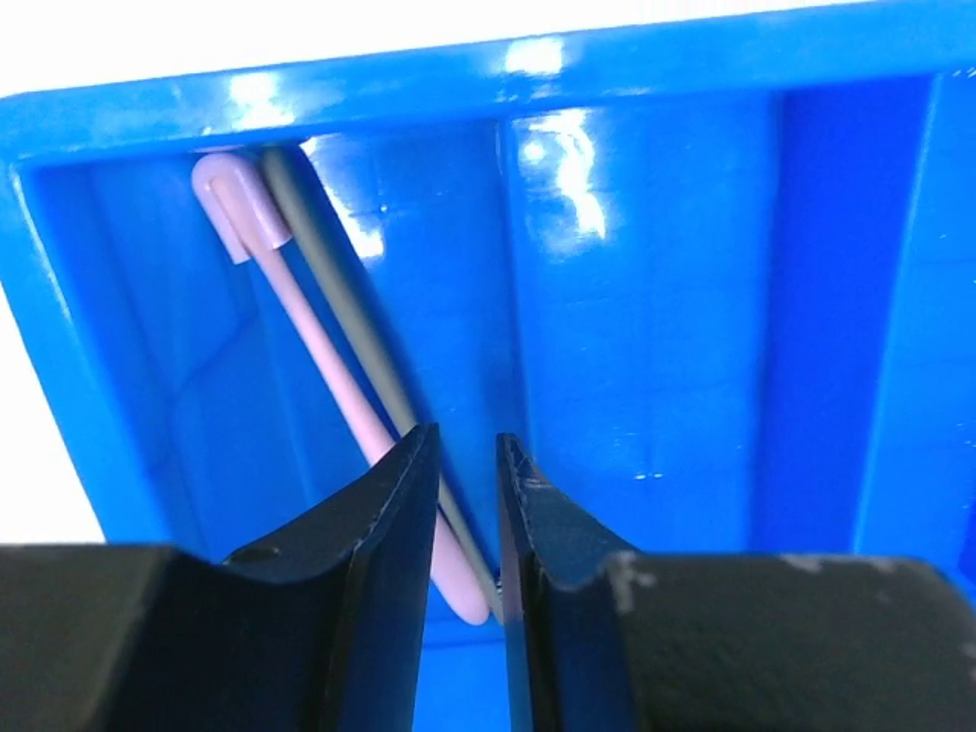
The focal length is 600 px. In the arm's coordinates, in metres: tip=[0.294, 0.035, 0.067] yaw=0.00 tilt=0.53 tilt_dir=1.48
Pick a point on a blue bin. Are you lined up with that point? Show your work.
Blue bin: pixel (665, 252)
Spot straight below the gripper: (463, 372)
Error right in the image: about 0.062 m
Error up in the image: about 0.039 m
Image right, in the arm's axes = (cos(yaw), sin(yaw)) = (cos(0.00), sin(0.00)) = (1.000, 0.000)
Image up, in the arm's axes = (-sin(yaw), cos(yaw)) = (0.000, 1.000)
Move = error right * image right + error up * image up = 0.062 * (1.000, 0.000) + 0.039 * (0.000, 1.000) = (0.062, 0.039) m
Target = tip + move = (0.294, 0.035) + (0.062, 0.039) = (0.356, 0.074) m
Distance to move = sqrt(0.062^2 + 0.039^2) = 0.073 m
Lined up (within 0.02 m)? 0.073 >= 0.02, so no
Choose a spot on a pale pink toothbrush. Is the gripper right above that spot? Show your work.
Pale pink toothbrush: pixel (229, 186)
Spot straight below the gripper: (463, 372)
Error right in the image: about -0.060 m
Error up in the image: about 0.059 m
Image right, in the arm's axes = (cos(yaw), sin(yaw)) = (cos(0.00), sin(0.00)) = (1.000, 0.000)
Image up, in the arm's axes = (-sin(yaw), cos(yaw)) = (0.000, 1.000)
Move = error right * image right + error up * image up = -0.060 * (1.000, 0.000) + 0.059 * (0.000, 1.000) = (-0.060, 0.059) m
Target = tip + move = (0.294, 0.035) + (-0.060, 0.059) = (0.234, 0.094) m
Distance to move = sqrt((-0.060)^2 + 0.059^2) = 0.084 m
Lined up (within 0.02 m)? 0.084 >= 0.02, so no
